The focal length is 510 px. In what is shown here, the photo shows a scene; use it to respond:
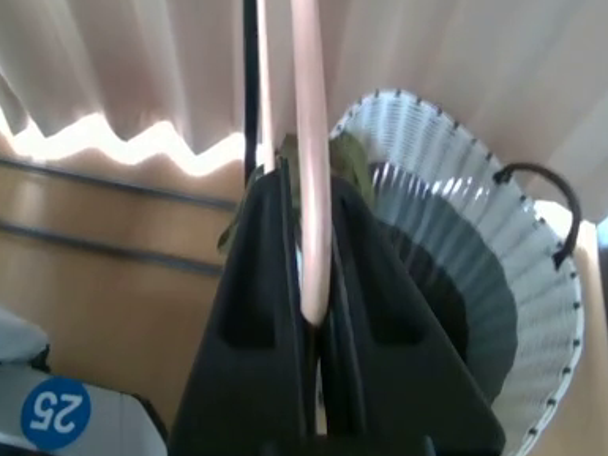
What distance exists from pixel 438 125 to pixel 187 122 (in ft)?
1.86

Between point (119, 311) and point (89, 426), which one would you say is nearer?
point (89, 426)

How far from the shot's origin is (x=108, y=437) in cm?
69.9

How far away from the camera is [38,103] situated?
1050 mm

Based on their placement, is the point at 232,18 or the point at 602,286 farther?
the point at 602,286

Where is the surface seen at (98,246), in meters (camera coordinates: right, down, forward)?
(-0.430, 0.040, 1.045)

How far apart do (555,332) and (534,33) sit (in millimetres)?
530

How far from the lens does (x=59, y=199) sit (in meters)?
1.07

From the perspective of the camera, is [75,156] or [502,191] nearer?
[502,191]

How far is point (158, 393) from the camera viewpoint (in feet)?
3.16

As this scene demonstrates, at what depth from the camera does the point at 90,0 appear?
0.81 metres

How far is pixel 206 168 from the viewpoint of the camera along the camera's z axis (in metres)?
1.13

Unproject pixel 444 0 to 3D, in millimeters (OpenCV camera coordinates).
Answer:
(229, -372, 842)

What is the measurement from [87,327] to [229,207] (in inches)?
14.93

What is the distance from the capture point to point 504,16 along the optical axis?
879 millimetres

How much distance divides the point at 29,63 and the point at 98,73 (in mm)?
142

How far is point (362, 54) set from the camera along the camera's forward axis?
0.93 m

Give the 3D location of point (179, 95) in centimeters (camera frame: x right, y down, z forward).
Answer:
(-25.8, -27.4, 103.3)

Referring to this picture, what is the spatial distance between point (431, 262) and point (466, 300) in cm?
9.0

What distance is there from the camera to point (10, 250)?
40.30 inches

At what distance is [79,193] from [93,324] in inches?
11.43
